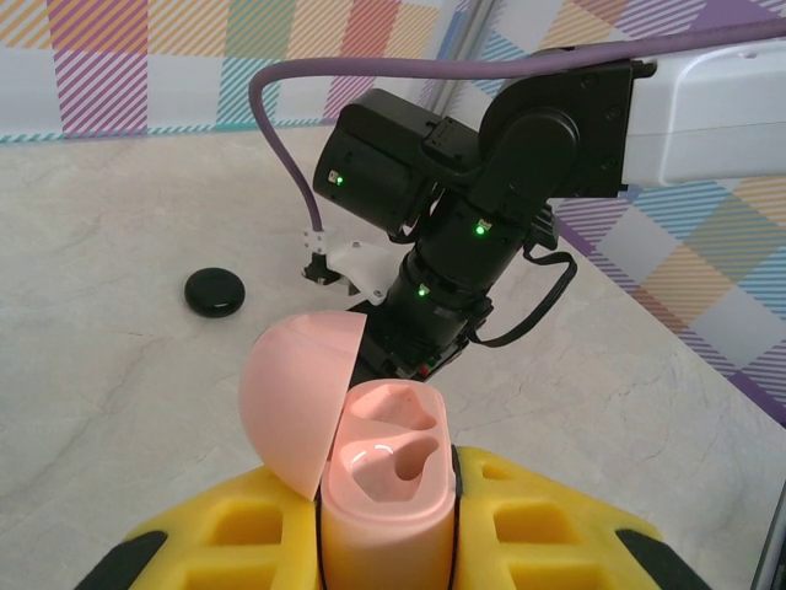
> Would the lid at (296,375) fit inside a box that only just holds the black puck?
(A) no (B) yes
B
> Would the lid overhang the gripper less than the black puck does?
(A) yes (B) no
A
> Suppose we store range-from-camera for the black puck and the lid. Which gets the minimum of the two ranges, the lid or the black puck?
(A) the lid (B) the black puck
A
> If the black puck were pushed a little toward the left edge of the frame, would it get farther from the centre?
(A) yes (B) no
A
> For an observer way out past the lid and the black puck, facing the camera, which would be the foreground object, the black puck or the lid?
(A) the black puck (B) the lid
A
